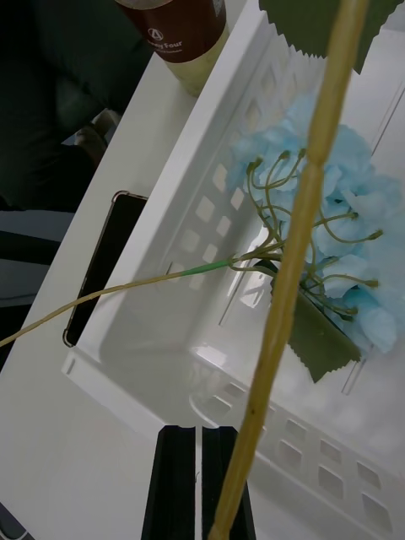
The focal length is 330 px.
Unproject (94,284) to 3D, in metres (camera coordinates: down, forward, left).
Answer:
(0.015, 0.330, 0.106)

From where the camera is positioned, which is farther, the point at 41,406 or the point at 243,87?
the point at 41,406

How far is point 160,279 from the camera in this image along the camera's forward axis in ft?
0.724

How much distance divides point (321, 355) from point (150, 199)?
16.1 centimetres

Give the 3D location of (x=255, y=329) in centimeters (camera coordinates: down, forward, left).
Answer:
(4.9, 27.6, -4.5)

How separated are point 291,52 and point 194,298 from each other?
0.202 meters

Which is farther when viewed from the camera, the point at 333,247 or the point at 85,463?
the point at 85,463

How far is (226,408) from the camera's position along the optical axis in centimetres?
22.2

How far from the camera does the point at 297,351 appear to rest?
0.254 m

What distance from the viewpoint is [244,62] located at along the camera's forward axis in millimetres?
207

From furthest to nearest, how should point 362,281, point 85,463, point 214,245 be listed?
point 85,463, point 214,245, point 362,281

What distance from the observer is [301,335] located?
0.238 m

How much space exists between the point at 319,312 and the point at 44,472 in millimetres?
321

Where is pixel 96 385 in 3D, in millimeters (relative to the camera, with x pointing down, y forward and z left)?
(67, 193, 61)

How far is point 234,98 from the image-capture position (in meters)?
0.213

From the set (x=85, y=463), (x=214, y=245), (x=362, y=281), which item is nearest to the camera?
(x=362, y=281)

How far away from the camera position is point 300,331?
236 mm

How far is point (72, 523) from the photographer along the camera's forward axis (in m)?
0.315

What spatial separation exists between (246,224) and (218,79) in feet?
0.388

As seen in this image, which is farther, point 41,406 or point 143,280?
point 41,406

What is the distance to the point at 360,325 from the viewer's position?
203 mm

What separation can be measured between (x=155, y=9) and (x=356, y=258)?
21.8 cm

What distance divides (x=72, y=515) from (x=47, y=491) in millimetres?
36
